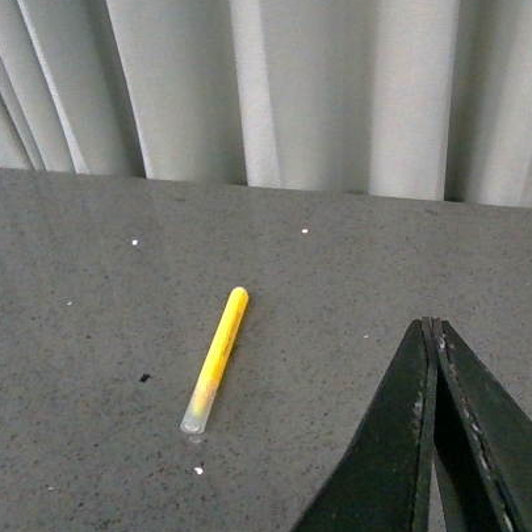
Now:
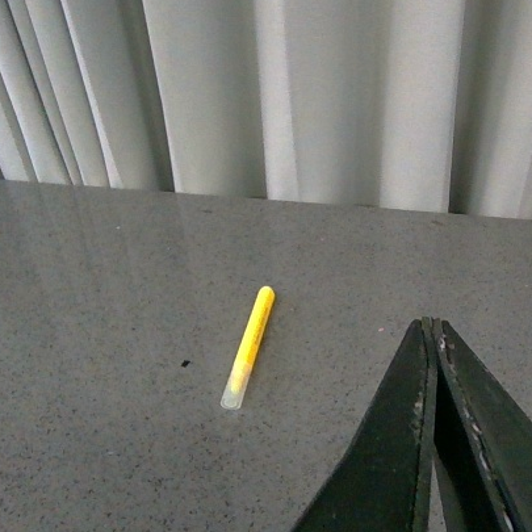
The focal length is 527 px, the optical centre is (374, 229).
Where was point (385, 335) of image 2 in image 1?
[371, 343]
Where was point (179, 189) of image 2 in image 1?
[150, 175]
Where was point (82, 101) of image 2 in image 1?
[38, 79]
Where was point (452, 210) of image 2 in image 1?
[448, 198]
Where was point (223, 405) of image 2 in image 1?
[184, 428]
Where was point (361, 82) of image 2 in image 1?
[348, 57]
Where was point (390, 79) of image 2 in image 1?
[379, 54]
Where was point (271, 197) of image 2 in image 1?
[251, 184]
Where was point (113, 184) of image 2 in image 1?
[78, 169]
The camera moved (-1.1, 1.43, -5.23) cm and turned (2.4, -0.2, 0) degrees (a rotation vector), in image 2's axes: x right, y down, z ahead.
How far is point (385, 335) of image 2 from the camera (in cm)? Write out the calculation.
Match in image 1: (371, 343)
Lens distortion: small
Without the rotation = (371, 343) rotated by (-2.4, 0.2, 0) degrees = (373, 366)
Disparity in y = 366 - 335 = 31 px
Pixels from centre = 366 - 229 = 137 px
Depth = (focal length * move down - pixels from centre * move ahead) / disparity = (527 * 1.43 - 137 * (-5.23)) / 31 = (753.61 - (-716.51)) / 31 = 1470.12 / 31 = 47.4 cm
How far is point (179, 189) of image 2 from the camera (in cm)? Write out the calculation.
Match in image 1: (150, 175)
Lens distortion: small
Without the rotation = (150, 175) rotated by (-2.4, 0.2, 0) degrees = (153, 197)
Disparity in x = 153 - 179 = -26 px
Pixels from centre = 153 - 374 = -221 px
Depth = (focal length * move right - pixels from centre * move ahead) / disparity = (527 * (-1.1) - (-221) * (-5.23)) / (-26) = (-579.7 - 1155.83) / (-26) = -1735.53 / (-26) = 66.8 cm
